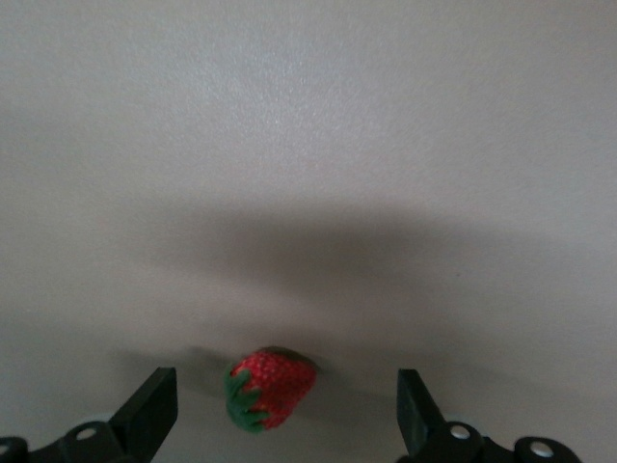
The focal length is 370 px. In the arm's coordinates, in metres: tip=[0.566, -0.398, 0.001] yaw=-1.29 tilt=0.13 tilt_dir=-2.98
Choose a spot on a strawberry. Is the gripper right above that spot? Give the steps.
Strawberry: pixel (266, 385)
Going straight down, the gripper lands at: (288, 376)
Gap right in the image ≈ -0.008 m
Gap up in the image ≈ 0.005 m (measured in the arm's xy plane; from this camera angle, the point appears below the landing spot)
Image right, in the arm's axes = (cos(yaw), sin(yaw)) = (cos(-1.29), sin(-1.29)) = (0.277, -0.961)
Image up, in the arm's axes = (-sin(yaw), cos(yaw)) = (0.961, 0.277)
Move = gap right × image right + gap up × image up = -0.008 × (0.277, -0.961) + 0.005 × (0.961, 0.277) = (0.003, 0.009) m
New position = tip + move = (0.566, -0.398) + (0.003, 0.009) = (0.569, -0.389) m
Distance to move = √(0.003² + 0.009²) = 0.009 m
Lined up (within 0.02 m)? 0.009 < 0.02, so yes
